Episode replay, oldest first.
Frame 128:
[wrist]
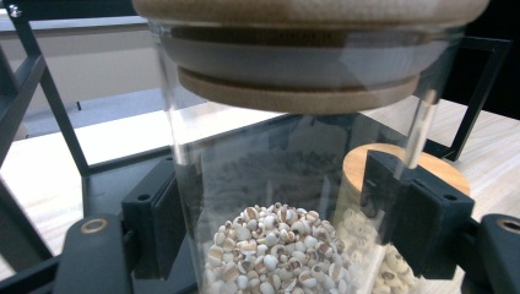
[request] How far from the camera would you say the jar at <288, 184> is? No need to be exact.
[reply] 6 centimeters from the camera.
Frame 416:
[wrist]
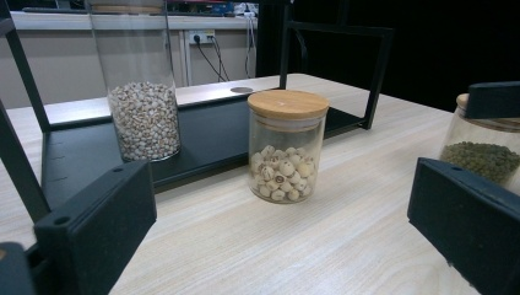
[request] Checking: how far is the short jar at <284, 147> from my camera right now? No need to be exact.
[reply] It's 21 centimeters away.
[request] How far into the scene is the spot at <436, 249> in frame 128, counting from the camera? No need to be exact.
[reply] Depth: 8 centimeters.
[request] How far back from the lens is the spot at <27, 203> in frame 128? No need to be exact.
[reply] The camera is 28 centimeters from the spot at <27, 203> in frame 128.
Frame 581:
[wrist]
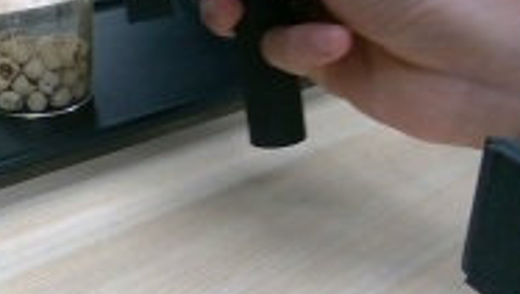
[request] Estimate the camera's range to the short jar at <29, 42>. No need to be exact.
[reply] 29 centimeters or so.
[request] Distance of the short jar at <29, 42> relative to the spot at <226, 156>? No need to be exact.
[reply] Close to 12 centimeters.
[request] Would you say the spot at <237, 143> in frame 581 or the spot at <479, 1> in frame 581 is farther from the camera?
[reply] The spot at <237, 143> in frame 581, by depth.
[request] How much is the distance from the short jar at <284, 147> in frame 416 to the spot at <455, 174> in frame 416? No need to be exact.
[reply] Roughly 14 centimeters.
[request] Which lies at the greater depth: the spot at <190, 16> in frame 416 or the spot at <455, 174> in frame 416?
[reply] The more distant is the spot at <190, 16> in frame 416.
